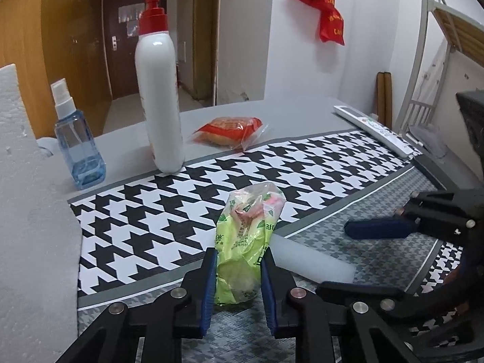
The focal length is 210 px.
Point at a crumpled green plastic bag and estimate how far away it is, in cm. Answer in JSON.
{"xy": [248, 241], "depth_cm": 11.1}
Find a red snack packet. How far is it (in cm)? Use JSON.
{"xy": [227, 130], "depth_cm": 24.7}
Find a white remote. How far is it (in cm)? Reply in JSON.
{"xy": [376, 130], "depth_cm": 30.7}
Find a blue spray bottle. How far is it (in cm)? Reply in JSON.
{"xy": [79, 147], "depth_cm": 17.0}
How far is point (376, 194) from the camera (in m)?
0.207
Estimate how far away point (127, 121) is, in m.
2.036
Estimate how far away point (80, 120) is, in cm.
16.0
